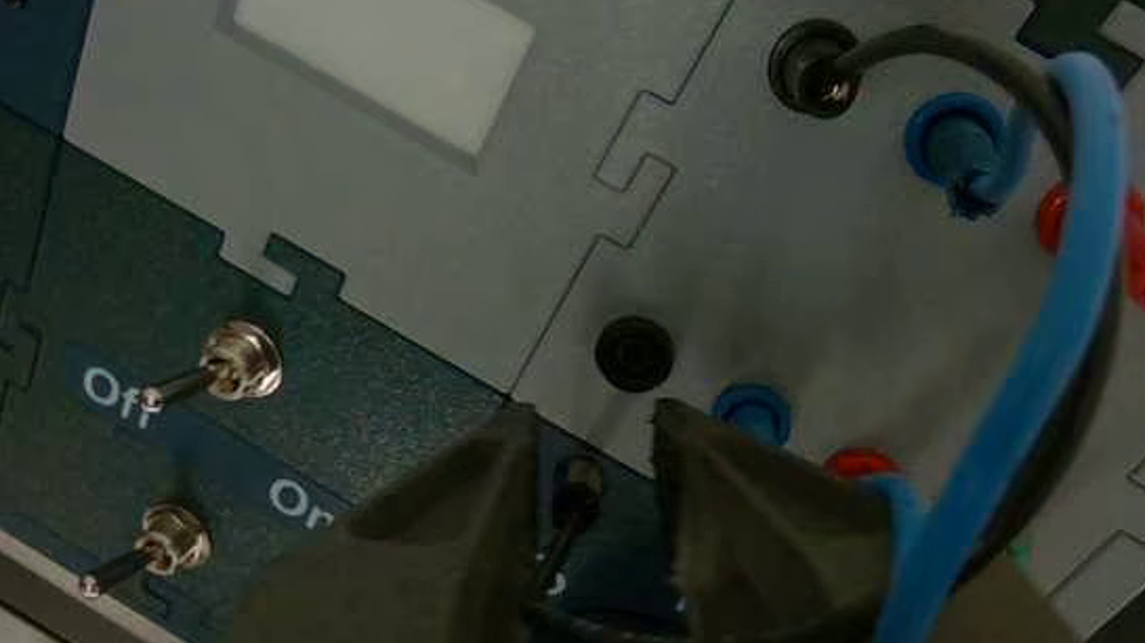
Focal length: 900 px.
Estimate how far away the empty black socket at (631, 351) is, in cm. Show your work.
Physical span ≈ 1.4 cm
Endpoints: (605, 325), (663, 383)
Span in the image = √((663 − 605)² + (383 − 325)²) = 82 px
Depth = focal length × physical span ÷ span in the image = 900 × 1.4 ÷ 82 = 15.4 cm
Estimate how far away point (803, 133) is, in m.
0.137
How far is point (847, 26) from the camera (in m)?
0.130
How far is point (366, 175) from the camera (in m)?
0.158
